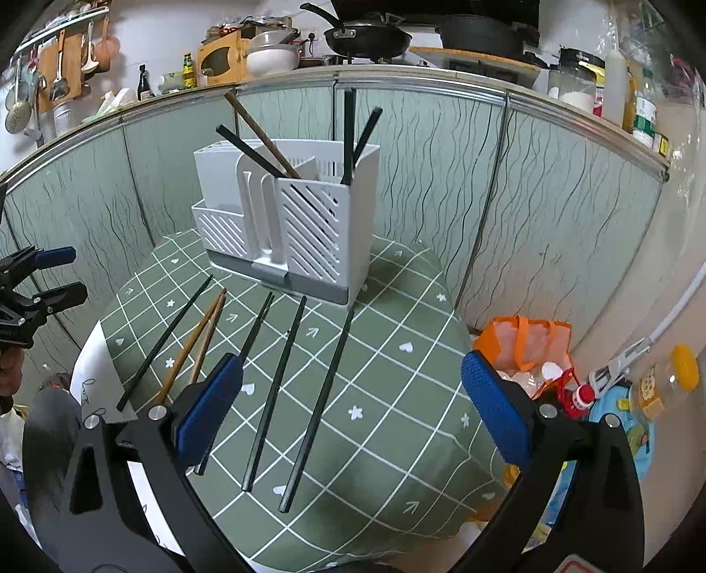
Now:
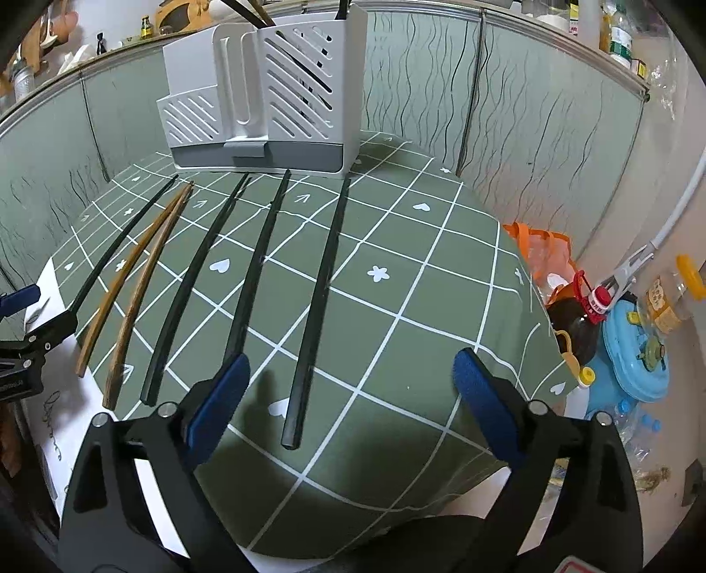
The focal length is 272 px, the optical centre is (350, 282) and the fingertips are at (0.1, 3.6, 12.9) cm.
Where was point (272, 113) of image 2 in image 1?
[290, 252]
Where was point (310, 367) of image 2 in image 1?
[301, 470]
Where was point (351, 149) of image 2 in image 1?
[358, 281]
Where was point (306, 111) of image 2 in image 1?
[318, 257]
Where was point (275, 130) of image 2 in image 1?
[293, 265]
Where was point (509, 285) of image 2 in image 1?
[451, 431]
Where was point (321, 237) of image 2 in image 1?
[321, 375]
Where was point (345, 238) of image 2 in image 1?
[338, 379]
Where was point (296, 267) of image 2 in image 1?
[300, 400]
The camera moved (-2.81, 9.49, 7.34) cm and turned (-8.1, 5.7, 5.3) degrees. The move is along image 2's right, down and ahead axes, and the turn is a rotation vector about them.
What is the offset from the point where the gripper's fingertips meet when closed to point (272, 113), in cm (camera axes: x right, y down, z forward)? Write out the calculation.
Match in image 1: (290, 252)
Lens distortion: too large to triangulate
Estimated depth ≈ 22.1 cm
Right of the camera ≈ -7.7 cm
Down from the camera ≈ -16.5 cm
Offset = (right, down, depth) − fingertips = (-7.7, -16.5, 22.1) − (0.1, 3.6, 12.9) = (-7.8, -20.1, 9.2) cm
If I closed now, would that point be between the fingertips? no
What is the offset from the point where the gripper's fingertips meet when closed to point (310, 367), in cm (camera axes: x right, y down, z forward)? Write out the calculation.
Match in image 1: (301, 470)
Lens distortion: too large to triangulate
Estimated depth ≈ 13.3 cm
Right of the camera ≈ -2.0 cm
Down from the camera ≈ 4.3 cm
Offset = (right, down, depth) − fingertips = (-2.0, 4.3, 13.3) − (0.1, 3.6, 12.9) = (-2.1, 0.7, 0.4) cm
If I closed now, would that point be between the fingertips? maybe
